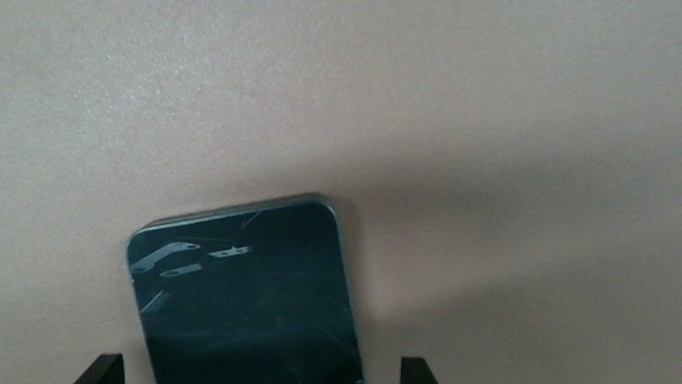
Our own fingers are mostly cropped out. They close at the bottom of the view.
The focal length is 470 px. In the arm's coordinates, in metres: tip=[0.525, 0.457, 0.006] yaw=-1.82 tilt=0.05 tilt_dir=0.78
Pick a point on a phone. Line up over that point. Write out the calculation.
Phone: pixel (248, 322)
Spot straight below the gripper: (266, 368)
Error right in the picture ≈ -0.005 m
Error up in the picture ≈ 0.017 m
Picture right, in the arm's axes = (cos(yaw), sin(yaw)) = (cos(-1.82), sin(-1.82)) = (-0.247, -0.969)
Picture up, in the arm's axes = (-sin(yaw), cos(yaw)) = (0.969, -0.247)
Move = error right * picture right + error up * picture up = -0.005 * (-0.247, -0.969) + 0.017 * (0.969, -0.247) = (0.018, 0.001) m
Target = tip + move = (0.525, 0.457) + (0.018, 0.001) = (0.543, 0.458) m
Length of the move = sqrt(0.018^2 + 0.001^2) = 0.018 m
Lined up before the move (within 0.02 m)? 0.018 < 0.02, so yes
